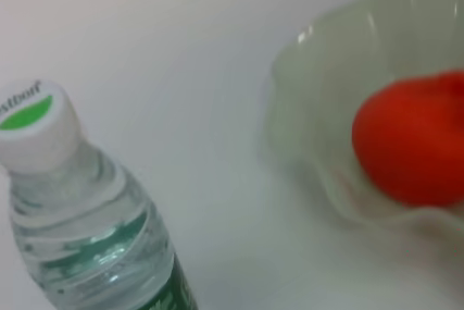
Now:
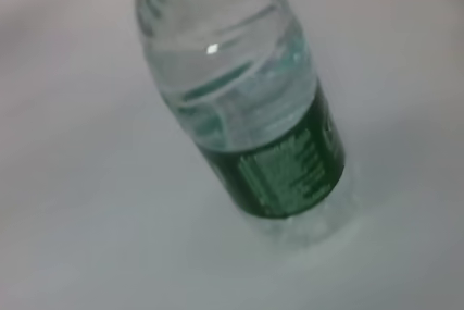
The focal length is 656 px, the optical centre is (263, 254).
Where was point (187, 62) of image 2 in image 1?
[62, 252]
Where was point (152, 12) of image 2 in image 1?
[24, 215]
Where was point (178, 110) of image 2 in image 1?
[52, 291]
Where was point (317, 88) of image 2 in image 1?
[175, 258]
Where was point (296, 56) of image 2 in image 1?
[157, 236]
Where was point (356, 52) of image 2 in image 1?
[189, 211]
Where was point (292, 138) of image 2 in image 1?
[158, 303]
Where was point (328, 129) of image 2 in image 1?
[185, 288]
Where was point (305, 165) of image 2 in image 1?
out of view
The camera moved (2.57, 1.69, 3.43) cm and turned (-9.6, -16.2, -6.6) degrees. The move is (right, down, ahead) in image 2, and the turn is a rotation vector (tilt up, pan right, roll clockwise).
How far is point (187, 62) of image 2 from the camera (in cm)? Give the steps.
Match in image 1: (62, 252)
Lens distortion: small
Corrected for the turn = (62, 252) rotated by (9.6, 16.2, 6.6) degrees = (260, 131)
Parallax in x = 260 - 187 = 73 px
Pixels from centre = 260 - 263 = -3 px
Depth = (focal length × move right - pixels from centre × move ahead) / parallax = (656 × 2.57 - (-3) × 3.43) / 73 = (1685.92 - (-10.29)) / 73 = 1696.21 / 73 = 23.2 cm
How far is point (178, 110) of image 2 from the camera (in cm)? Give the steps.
Match in image 1: (52, 291)
Lens distortion: small
Corrected for the turn = (52, 291) rotated by (9.6, 16.2, 6.6) degrees = (247, 168)
Parallax in x = 247 - 178 = 69 px
Pixels from centre = 247 - 263 = -16 px
Depth = (focal length × move right - pixels from centre × move ahead) / parallax = (656 × 2.57 - (-16) × 3.43) / 69 = (1685.92 - (-54.88)) / 69 = 1740.8 / 69 = 25.2 cm
